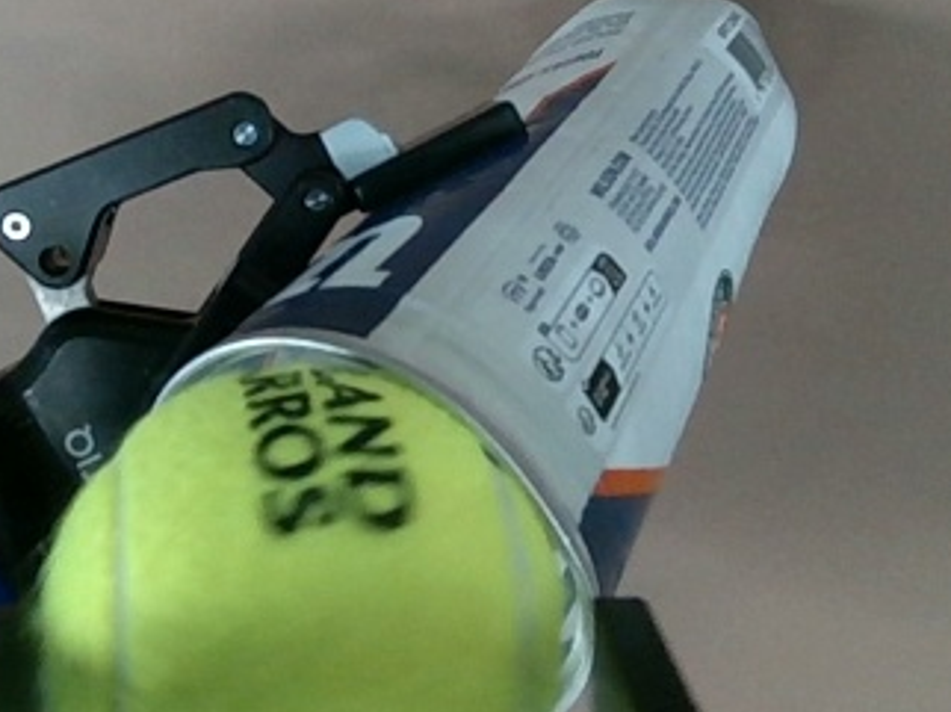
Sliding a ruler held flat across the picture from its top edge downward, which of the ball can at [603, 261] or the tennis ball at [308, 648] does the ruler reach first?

The ball can.

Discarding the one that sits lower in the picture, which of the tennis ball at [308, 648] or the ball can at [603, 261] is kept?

The ball can.

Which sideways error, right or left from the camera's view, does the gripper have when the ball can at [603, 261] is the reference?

Left.

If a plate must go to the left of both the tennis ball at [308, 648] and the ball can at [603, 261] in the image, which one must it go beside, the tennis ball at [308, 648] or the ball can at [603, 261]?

The tennis ball.

